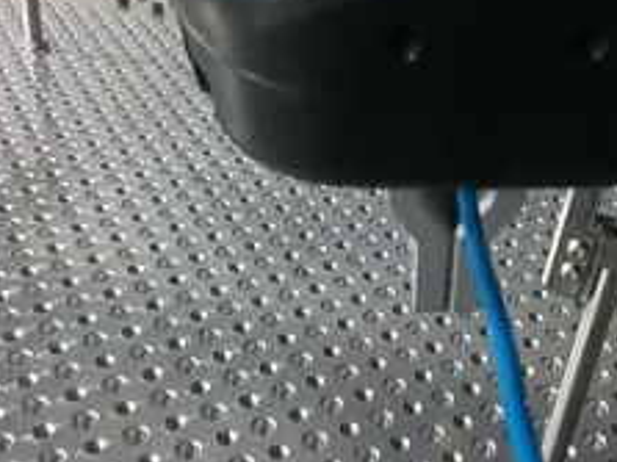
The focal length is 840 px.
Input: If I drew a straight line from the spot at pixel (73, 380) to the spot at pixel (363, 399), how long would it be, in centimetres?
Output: 11 cm
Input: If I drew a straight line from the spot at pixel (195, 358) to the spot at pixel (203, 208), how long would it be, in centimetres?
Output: 12 cm
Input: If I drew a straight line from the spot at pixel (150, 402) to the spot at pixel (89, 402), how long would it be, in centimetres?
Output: 2 cm
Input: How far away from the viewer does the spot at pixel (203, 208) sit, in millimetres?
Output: 440 mm
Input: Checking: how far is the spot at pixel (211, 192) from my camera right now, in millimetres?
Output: 458 mm
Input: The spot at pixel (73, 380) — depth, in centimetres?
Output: 33 cm
